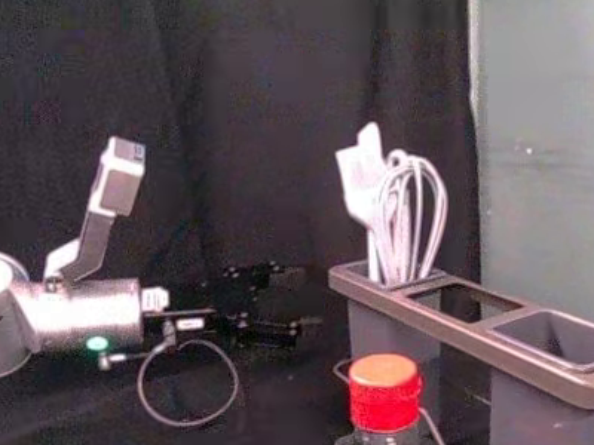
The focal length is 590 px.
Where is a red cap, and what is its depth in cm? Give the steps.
Position in the image: (385, 380)
Opposite edges: (385, 355), (385, 430)
Size in pixels = 430 - 355 = 75 px
Real size ≈ 3.3 cm
Depth = focal length · real size / size in pixels = 590 · 3.3 / 75 = 26.0 cm
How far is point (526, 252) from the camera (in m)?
1.01
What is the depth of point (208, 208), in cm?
92.0
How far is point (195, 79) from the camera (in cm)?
85.2
